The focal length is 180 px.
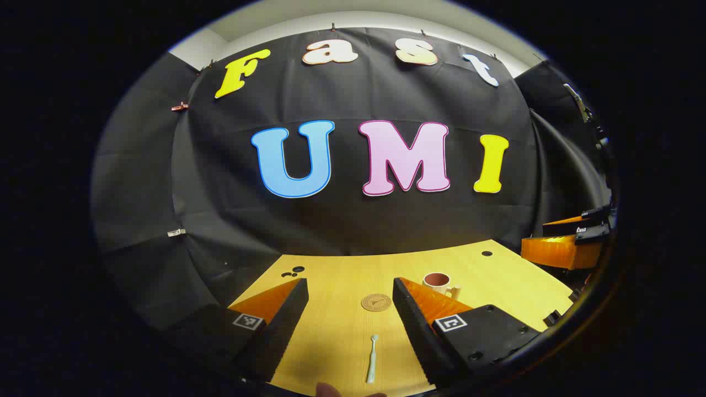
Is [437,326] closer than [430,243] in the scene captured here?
Yes

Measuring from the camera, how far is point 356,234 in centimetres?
73.8

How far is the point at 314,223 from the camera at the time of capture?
2.374 feet

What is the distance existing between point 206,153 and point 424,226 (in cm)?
108.3

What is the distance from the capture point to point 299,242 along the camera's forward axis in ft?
2.479

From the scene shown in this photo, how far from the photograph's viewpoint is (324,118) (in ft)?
1.911

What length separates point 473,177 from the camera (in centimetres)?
63.1

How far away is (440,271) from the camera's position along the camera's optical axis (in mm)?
547

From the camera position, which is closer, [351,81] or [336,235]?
[351,81]

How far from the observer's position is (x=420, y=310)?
8.5cm

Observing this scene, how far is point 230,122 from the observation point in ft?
1.867

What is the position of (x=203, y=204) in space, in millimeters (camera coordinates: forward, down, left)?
(589, 10, 671)

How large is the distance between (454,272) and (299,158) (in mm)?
750

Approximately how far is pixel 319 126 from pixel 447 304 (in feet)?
2.171

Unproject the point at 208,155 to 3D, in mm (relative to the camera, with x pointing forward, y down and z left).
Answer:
(596, -248, 677)

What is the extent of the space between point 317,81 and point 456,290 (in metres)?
0.917

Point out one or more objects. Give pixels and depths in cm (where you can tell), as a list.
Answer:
- cream cup (439, 283)
- wooden desktop (342, 275): 62.8 cm
- round cork coaster (376, 302): 45.8 cm
- pale toothbrush (373, 358)
